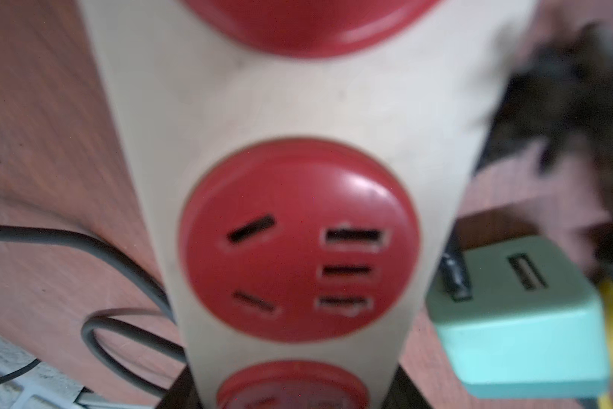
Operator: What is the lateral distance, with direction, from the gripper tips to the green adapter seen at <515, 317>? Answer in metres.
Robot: Right: 0.060 m
